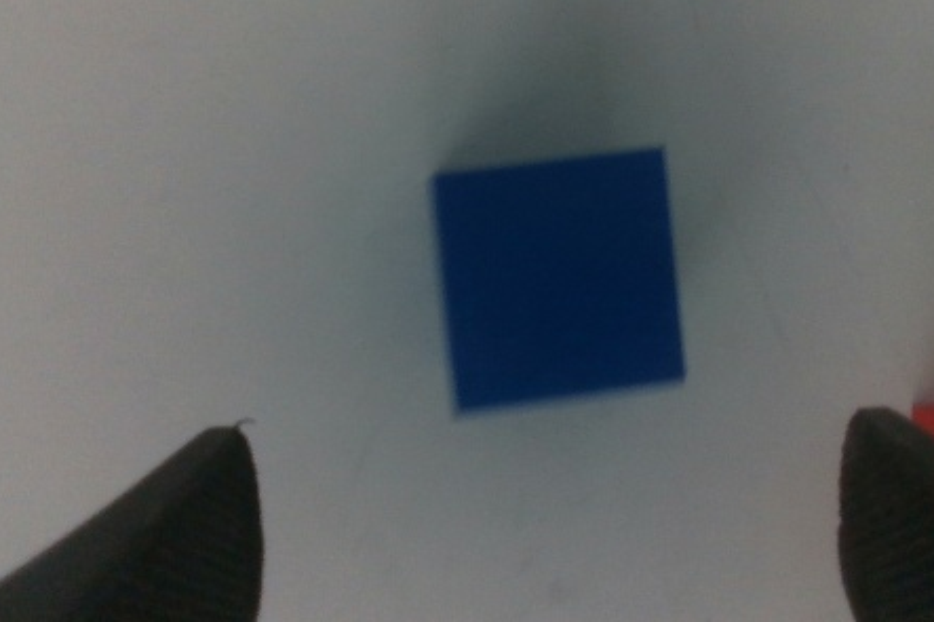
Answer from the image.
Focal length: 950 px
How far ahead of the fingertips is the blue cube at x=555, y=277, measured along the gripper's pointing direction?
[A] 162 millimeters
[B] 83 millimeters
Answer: [B]
